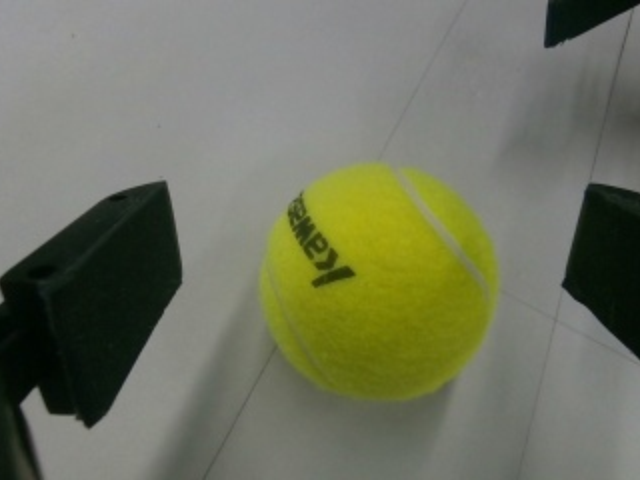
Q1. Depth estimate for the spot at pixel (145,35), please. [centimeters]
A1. Close to 19.3 centimeters.

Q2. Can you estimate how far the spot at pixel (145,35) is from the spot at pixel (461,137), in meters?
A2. 0.148 meters or so.

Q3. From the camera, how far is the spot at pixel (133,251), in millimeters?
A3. 79 millimeters, roughly.

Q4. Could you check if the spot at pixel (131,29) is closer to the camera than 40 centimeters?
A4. yes

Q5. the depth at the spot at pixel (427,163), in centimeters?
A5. Depth: 18.9 centimeters.

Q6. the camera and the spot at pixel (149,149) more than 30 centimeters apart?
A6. no

